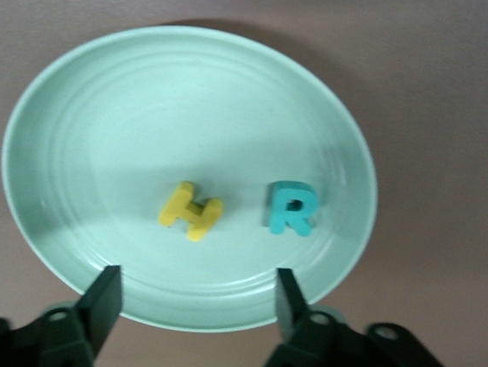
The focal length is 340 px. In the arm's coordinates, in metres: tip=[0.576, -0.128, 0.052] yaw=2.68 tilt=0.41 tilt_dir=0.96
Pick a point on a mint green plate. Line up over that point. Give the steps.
Mint green plate: pixel (143, 110)
Spot straight below the gripper: (207, 232)
Error right in the picture ~ -0.032 m
Error up in the picture ~ 0.073 m
Picture right, in the arm's axes = (cos(yaw), sin(yaw)) = (cos(2.68), sin(2.68)) = (-0.895, 0.445)
Picture up, in the arm's axes = (-sin(yaw), cos(yaw)) = (-0.445, -0.895)
Move = error right * picture right + error up * picture up = -0.032 * (-0.895, 0.445) + 0.073 * (-0.445, -0.895) = (-0.004, -0.080) m
Goal = tip + move = (0.576, -0.128) + (-0.004, -0.080) = (0.572, -0.208) m
Distance to move = sqrt((-0.004)**2 + (-0.080)**2) = 0.080 m
Lined up to begin with (within 0.02 m)? 0.080 >= 0.02, so no
